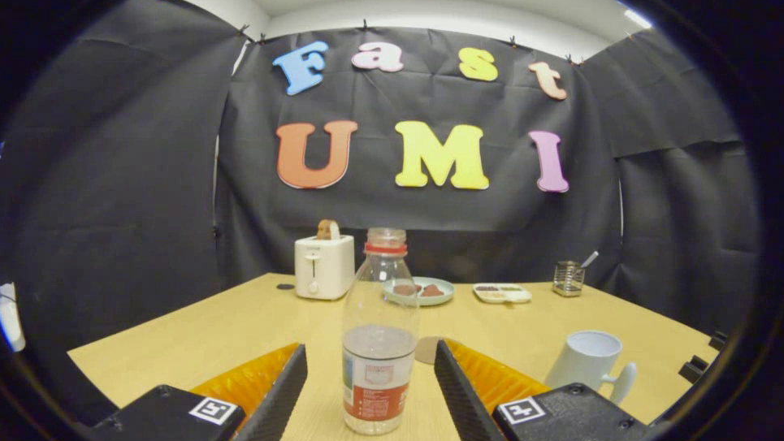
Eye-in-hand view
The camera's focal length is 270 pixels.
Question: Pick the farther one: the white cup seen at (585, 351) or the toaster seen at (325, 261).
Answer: the toaster

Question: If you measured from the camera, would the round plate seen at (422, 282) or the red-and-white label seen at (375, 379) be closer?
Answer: the red-and-white label

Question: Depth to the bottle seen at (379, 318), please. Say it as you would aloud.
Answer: eighteen centimetres

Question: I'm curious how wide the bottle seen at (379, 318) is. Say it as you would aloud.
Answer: six centimetres

